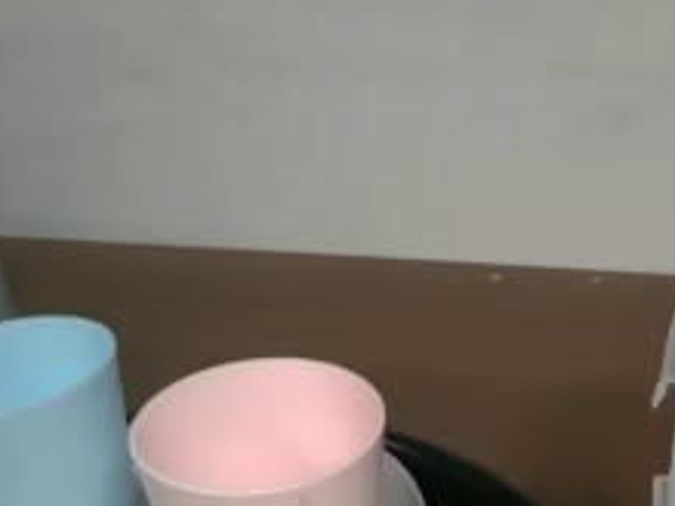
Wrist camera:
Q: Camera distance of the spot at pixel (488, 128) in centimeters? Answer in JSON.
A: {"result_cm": 61.2}
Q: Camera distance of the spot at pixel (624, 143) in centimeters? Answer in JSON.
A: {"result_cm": 58.5}
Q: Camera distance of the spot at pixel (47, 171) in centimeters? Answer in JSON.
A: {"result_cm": 73.9}
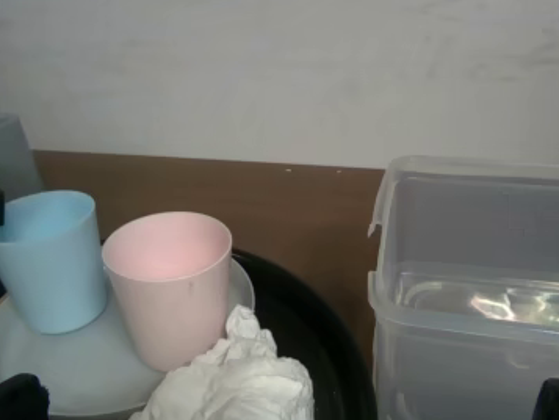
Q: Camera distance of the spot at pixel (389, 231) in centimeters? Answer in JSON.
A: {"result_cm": 30.7}
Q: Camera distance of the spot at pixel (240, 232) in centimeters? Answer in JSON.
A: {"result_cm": 50.0}
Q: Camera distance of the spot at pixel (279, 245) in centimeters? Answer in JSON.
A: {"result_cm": 47.6}
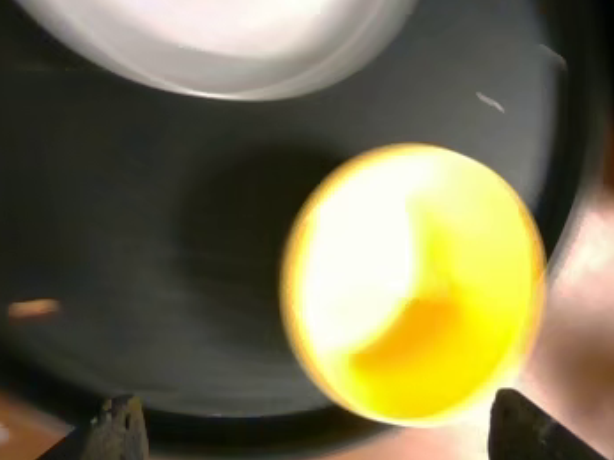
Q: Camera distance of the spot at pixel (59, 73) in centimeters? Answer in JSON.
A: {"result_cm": 24.1}
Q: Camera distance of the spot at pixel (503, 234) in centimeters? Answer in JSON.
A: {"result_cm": 27.0}
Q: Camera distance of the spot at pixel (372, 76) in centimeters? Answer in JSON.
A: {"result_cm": 28.6}
